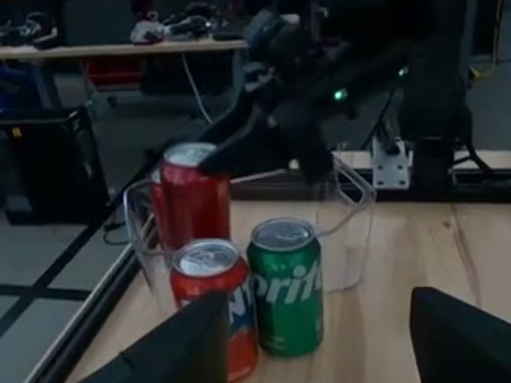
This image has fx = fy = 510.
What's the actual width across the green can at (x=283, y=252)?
The green can at (x=283, y=252): about 2.3 in.

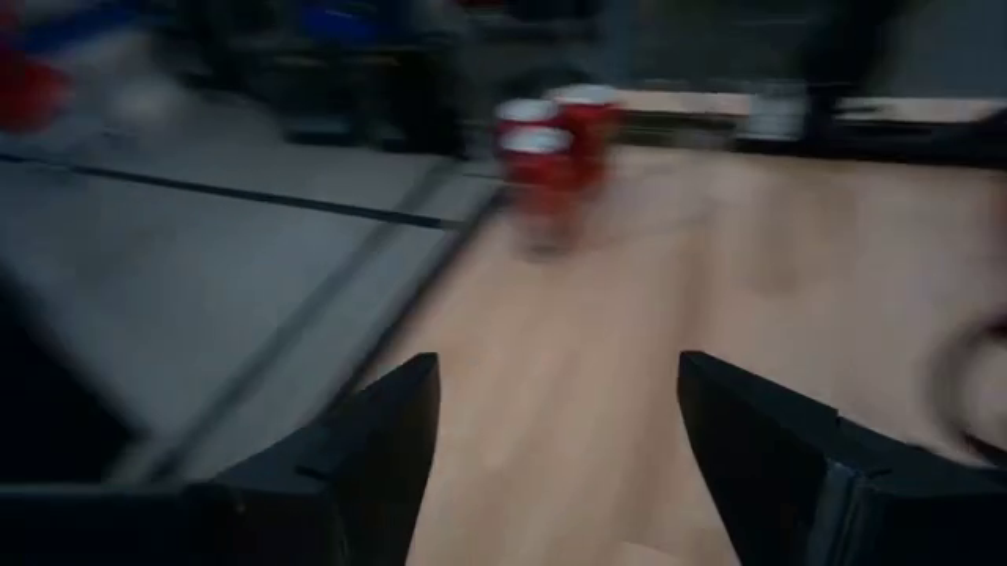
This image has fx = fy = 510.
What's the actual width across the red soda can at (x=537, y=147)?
The red soda can at (x=537, y=147): about 2.4 in.

